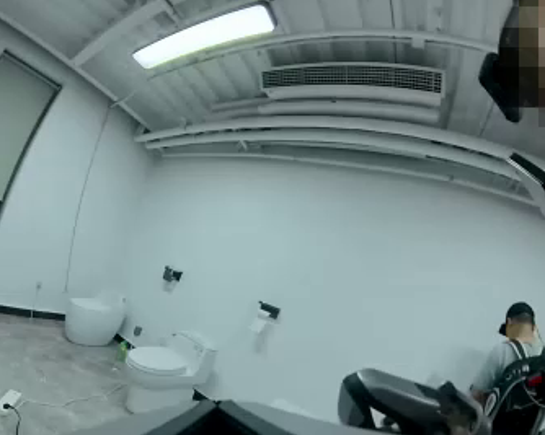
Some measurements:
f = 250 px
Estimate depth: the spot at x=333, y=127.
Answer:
Roughly 2194 mm
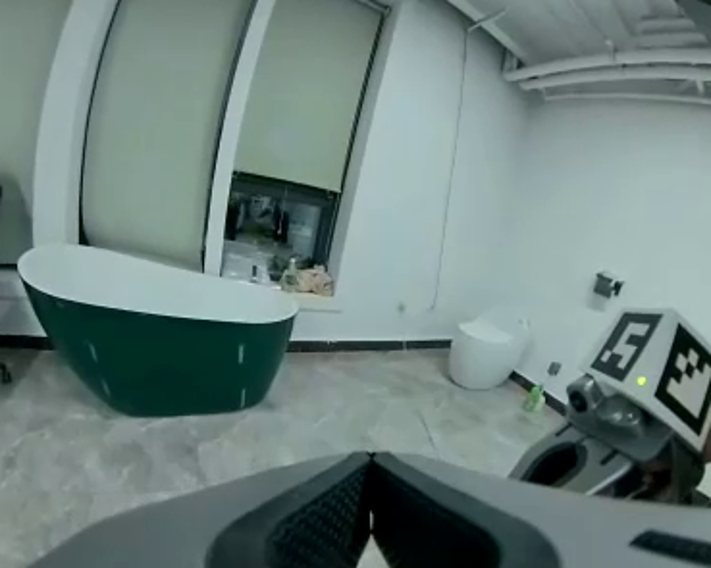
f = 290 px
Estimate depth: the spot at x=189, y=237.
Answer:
Roughly 1680 mm
